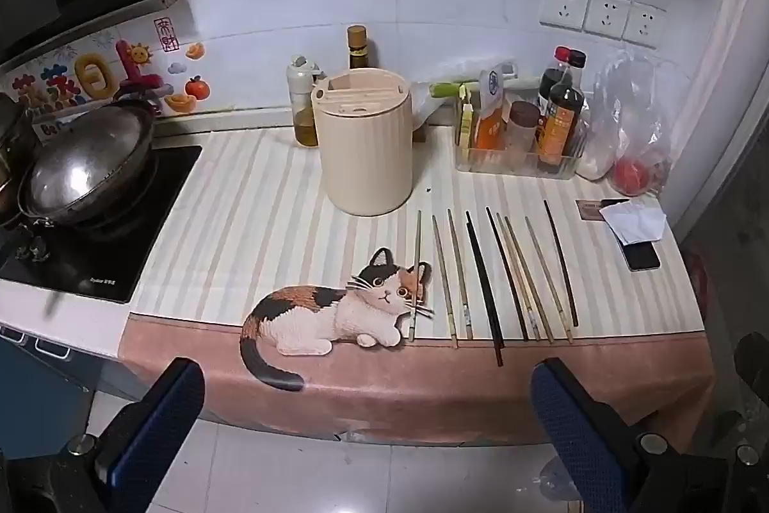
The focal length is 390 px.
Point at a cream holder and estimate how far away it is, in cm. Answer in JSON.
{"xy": [364, 143], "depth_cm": 53.3}
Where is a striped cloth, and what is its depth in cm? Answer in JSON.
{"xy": [248, 220], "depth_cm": 66.5}
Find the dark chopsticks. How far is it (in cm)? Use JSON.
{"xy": [484, 285], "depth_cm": 56.2}
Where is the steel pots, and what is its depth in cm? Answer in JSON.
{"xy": [88, 168], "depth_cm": 57.8}
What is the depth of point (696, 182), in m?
0.619
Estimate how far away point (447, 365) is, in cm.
49.7
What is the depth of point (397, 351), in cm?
51.2
